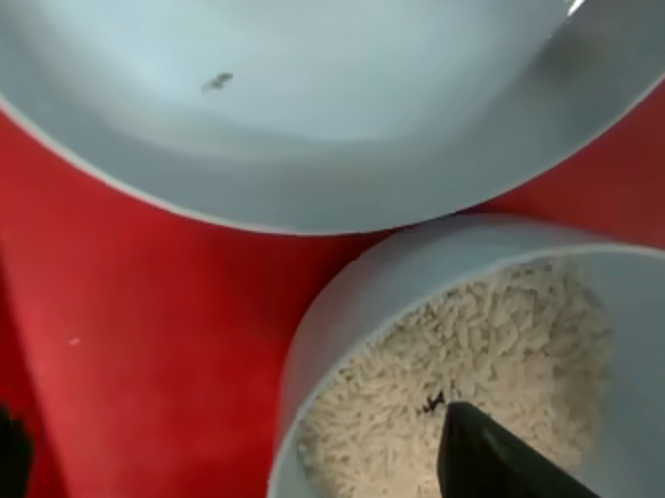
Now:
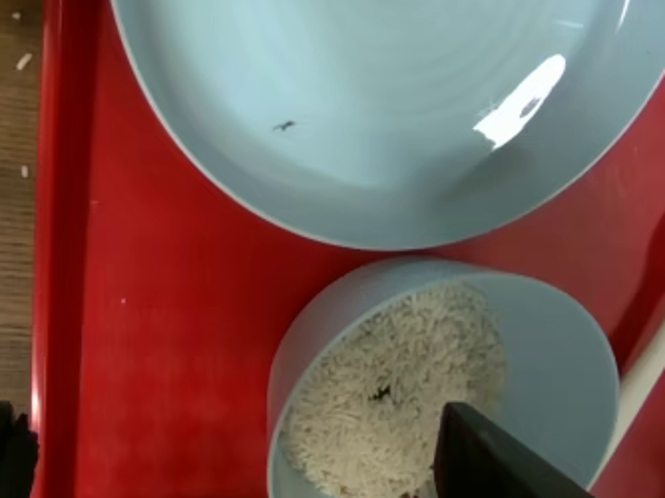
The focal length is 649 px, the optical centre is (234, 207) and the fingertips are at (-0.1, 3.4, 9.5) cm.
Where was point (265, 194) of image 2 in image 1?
[206, 185]
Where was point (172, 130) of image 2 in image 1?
[45, 134]
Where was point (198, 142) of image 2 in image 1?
[93, 133]
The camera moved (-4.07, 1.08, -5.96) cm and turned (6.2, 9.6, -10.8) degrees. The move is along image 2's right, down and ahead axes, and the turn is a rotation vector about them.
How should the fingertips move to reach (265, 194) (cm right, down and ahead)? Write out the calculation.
Same point in image 1: (206, 185)
Lens distortion: small
With the camera's turn undone = (206, 185) rotated by (-6.2, -9.6, 10.8) degrees = (94, 240)
Parallax in x = 94 − 265 = -171 px
Pixels from centre = 94 − 234 = -140 px
Depth = (focal length × move right − pixels from centre × move ahead) / parallax = (649 × (-4.07) − (-140) × (-5.96)) / (-171) = (-2641.43 − 834.4) / (-171) = -3475.83 / (-171) = 20.3 cm
Right of the camera = (x − centre x) × depth / focal length = (265 − 234) × 20.3 / 649 = 1.0 cm
Down from the camera = (y − centre y) × depth / focal length = (194 − 207) × 20.3 / 649 = -0.4 cm
Offset = (right, down, depth) − fingertips = (1.0, -0.4, 20.3) − (-0.1, 3.4, 9.5) = (1.1, -3.8, 10.8) cm
If I closed now, would that point be between the fingertips? no
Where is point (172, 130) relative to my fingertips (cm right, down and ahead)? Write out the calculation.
Same point in image 1: (45, 134)
Lens distortion: small
With the camera's turn undone = (45, 134) rotated by (-6.2, -9.6, 10.8) degrees = (-65, 155)
Parallax in x = -65 − 172 = -237 px
Pixels from centre = -65 − 234 = -299 px
Depth = (focal length × move right − pixels from centre × move ahead) / parallax = (649 × (-4.07) − (-299) × (-5.96)) / (-237) = (-2641.43 − 1782.04) / (-237) = -4423.47 / (-237) = 18.7 cm
Right of the camera = (x − centre x) × depth / focal length = (172 − 234) × 18.7 / 649 = -1.8 cm
Down from the camera = (y − centre y) × depth / focal length = (130 − 207) × 18.7 / 649 = -2.2 cm
Offset = (right, down, depth) − fingertips = (-1.8, -2.2, 18.7) − (-0.1, 3.4, 9.5) = (-1.7, -5.6, 9.2) cm
If I closed now, would that point be between the fingertips? no
